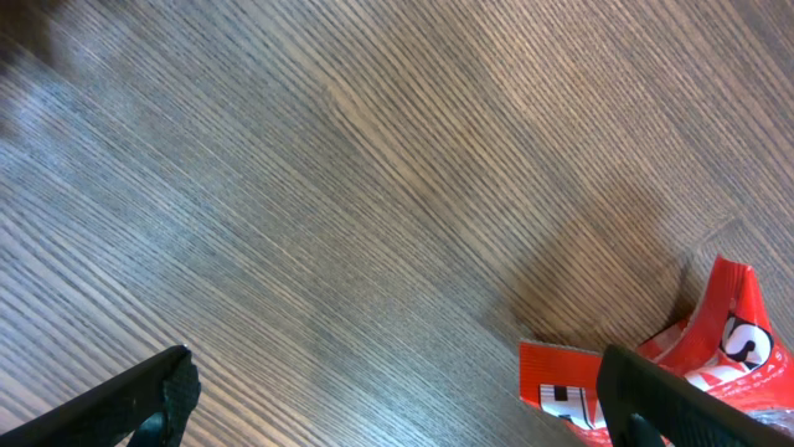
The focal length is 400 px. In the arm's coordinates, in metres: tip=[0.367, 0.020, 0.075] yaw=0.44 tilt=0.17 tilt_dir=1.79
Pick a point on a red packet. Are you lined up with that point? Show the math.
Red packet: at (721, 348)
Spot straight below the gripper: (388, 243)
Offset right in the image ≈ 0.127 m
Offset up in the image ≈ -0.028 m
Image right, in the arm's axes = (cos(yaw), sin(yaw)) = (cos(0.44), sin(0.44)) = (0.905, 0.426)
Image up, in the arm's axes = (-sin(yaw), cos(yaw)) = (-0.426, 0.905)
Move = offset right · image right + offset up · image up = 0.127 · (0.905, 0.426) + (-0.028) · (-0.426, 0.905) = (0.127, 0.029) m
Goal = tip + move = (0.367, 0.020) + (0.127, 0.029) = (0.494, 0.049) m
Length of the move = √(0.127² + 0.029²) = 0.130 m
Lined up (within 0.02 m)? 0.130 ≥ 0.02, so no
